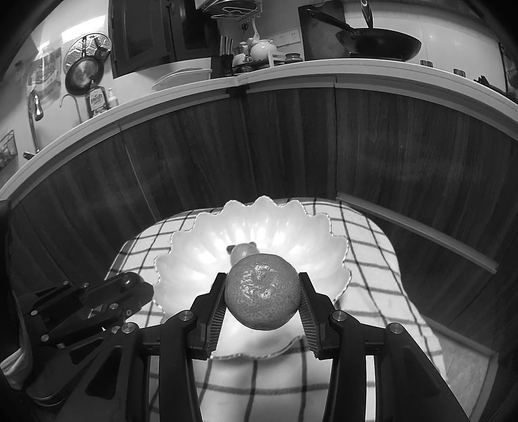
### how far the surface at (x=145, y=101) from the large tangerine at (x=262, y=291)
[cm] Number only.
58.9

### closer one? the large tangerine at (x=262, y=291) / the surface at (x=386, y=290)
large tangerine at (x=262, y=291)

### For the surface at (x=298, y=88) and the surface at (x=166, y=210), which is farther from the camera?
surface at (x=166, y=210)

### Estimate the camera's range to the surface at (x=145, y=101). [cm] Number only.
41.1

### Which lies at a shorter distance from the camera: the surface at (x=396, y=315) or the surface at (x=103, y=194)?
surface at (x=396, y=315)

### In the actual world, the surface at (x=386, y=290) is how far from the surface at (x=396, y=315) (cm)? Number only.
4.6

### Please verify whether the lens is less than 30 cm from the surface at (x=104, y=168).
nope

